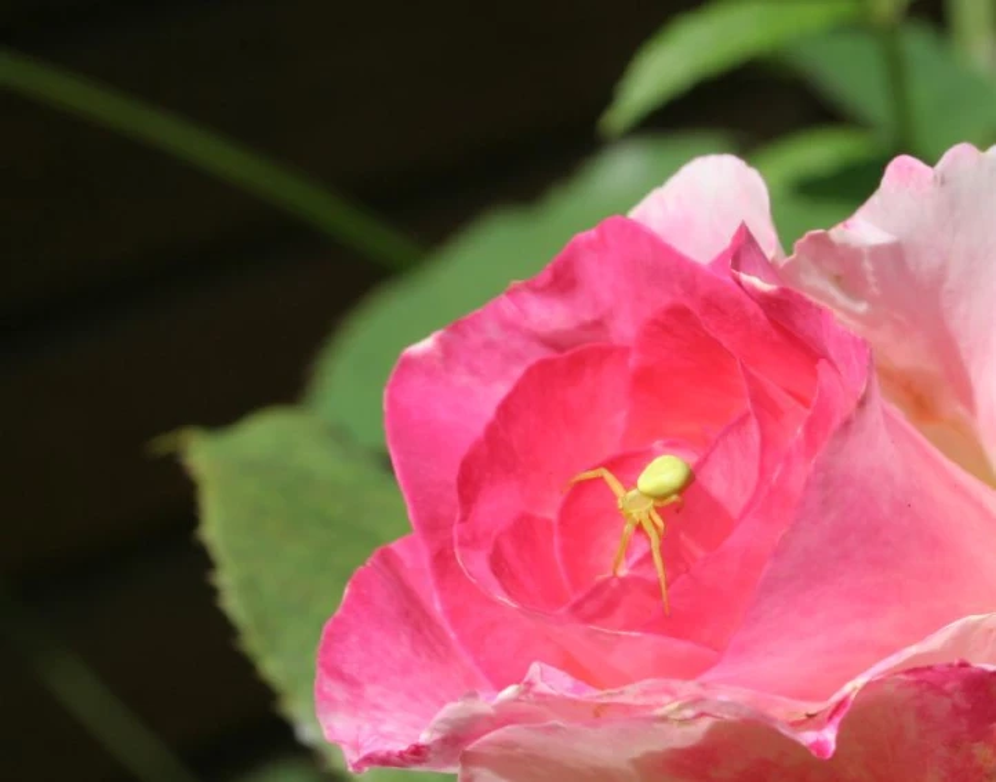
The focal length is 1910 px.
The z-distance from the camera to the pink petal at (386, 661) is 17.4 cm.
The depth of the yellow spider at (646, 505) is 16.9 cm.
The camera is separated from the point at (509, 326) by 18.3 cm.
Measured from the camera, the point at (791, 367) is 17.0 cm away.
